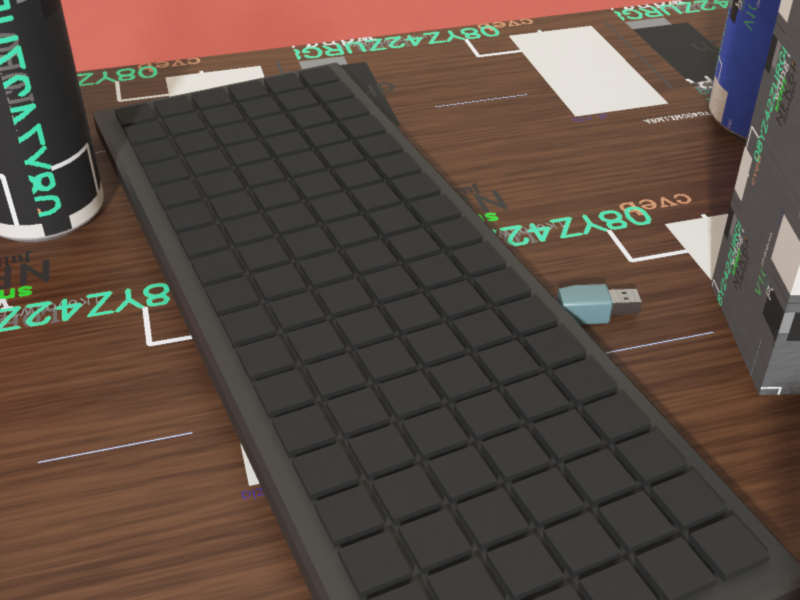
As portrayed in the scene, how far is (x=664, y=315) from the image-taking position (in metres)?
0.40

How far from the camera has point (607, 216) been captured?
449 mm

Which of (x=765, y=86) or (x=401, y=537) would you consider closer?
(x=401, y=537)

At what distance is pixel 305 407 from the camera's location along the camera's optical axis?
338 millimetres

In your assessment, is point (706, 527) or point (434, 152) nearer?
point (706, 527)

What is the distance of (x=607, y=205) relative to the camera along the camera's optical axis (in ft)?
1.50

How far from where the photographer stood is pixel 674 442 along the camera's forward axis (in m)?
0.33

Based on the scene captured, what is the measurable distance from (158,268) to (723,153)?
0.27 m

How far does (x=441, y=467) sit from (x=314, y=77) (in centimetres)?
26.7

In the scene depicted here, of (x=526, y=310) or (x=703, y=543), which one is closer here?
(x=703, y=543)

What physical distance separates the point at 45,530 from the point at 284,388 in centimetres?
8.7

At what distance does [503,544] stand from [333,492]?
0.177 ft

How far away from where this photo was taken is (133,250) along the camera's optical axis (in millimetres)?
430

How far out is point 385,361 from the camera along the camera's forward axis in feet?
1.15

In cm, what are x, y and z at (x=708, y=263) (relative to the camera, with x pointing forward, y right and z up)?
(42.3, 12.9, 1.5)

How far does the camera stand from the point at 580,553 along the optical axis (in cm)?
28.9

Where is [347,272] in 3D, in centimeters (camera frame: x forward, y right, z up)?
(39.0, -2.0, 1.1)
